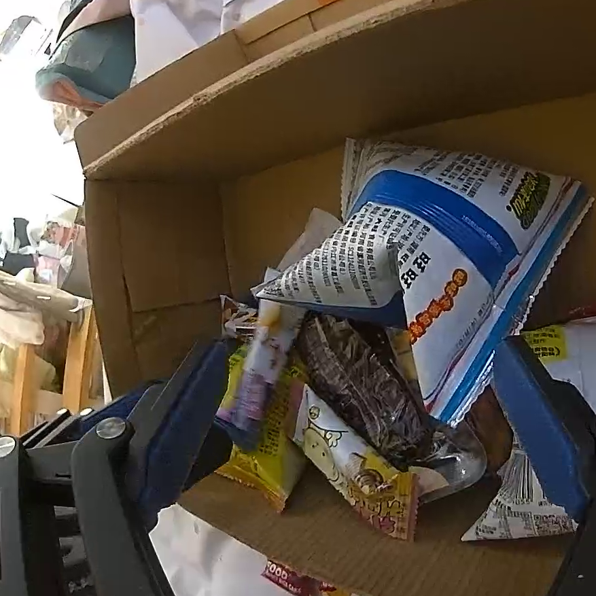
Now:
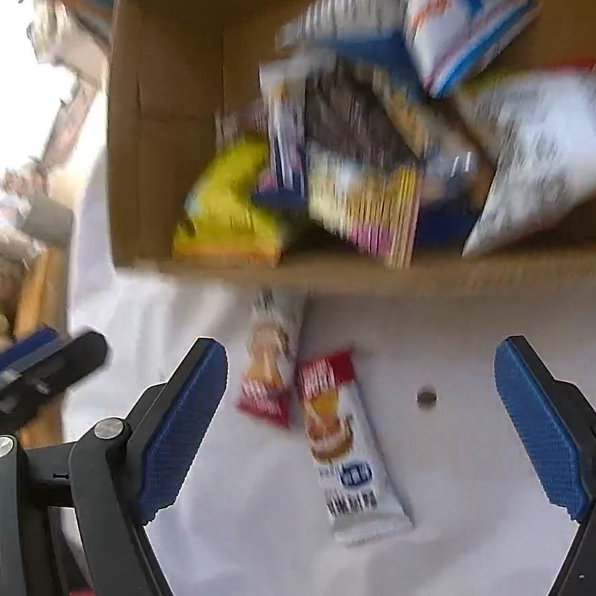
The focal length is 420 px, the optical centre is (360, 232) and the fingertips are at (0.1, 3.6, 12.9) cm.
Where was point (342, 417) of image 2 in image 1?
out of view
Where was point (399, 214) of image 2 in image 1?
[397, 509]
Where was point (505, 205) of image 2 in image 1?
[504, 526]
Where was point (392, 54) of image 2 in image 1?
[394, 319]
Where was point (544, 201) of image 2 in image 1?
[544, 528]
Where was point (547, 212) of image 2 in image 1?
[548, 533]
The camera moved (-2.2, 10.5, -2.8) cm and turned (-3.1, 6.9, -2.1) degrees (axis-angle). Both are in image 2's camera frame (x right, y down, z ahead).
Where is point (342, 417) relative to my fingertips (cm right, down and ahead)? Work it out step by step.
Match in image 1: out of view, so can't triangulate
Depth by eye ≈ 19.7 cm
Right of the camera ≈ -0.9 cm
Down from the camera ≈ 9.3 cm
Offset = (right, down, depth) − fingertips = (-0.9, 9.3, 19.7) − (0.1, 3.6, 12.9) = (-1.0, 5.7, 6.8) cm
If I closed now, would that point be between the fingertips? no
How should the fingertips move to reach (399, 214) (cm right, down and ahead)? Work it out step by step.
Match in image 1: (397, 509)
Lens distortion: too large to triangulate
Depth by eye ≈ 16.8 cm
Right of the camera = (x − centre x) × depth ÷ focal length = (399 − 360) × 16.8 ÷ 420 = 1.6 cm
Down from the camera = (y − centre y) × depth ÷ focal length = (214 − 232) × 16.8 ÷ 420 = -0.7 cm
Offset = (right, down, depth) − fingertips = (1.6, -0.7, 16.8) − (0.1, 3.6, 12.9) = (1.5, -4.3, 3.9) cm
If I closed now, would that point be between the fingertips? no
